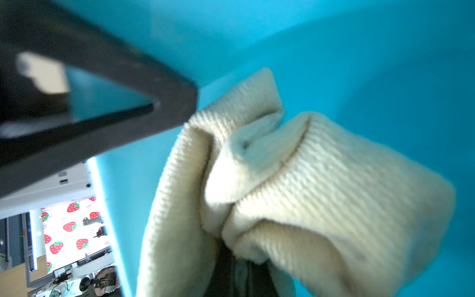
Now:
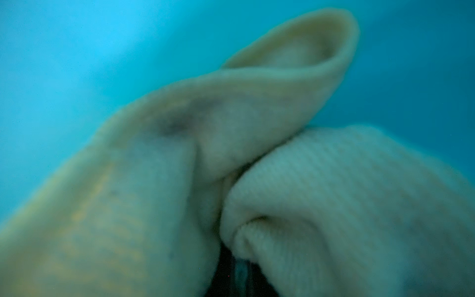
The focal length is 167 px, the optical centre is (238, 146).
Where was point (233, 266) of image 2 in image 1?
on the gripper
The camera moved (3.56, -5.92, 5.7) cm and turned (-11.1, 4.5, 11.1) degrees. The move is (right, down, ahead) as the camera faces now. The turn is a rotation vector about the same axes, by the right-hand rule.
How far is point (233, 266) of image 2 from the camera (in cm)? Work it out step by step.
Same point in image 1: it moves with the camera, so can't triangulate
Estimated depth ≈ 7.5 cm
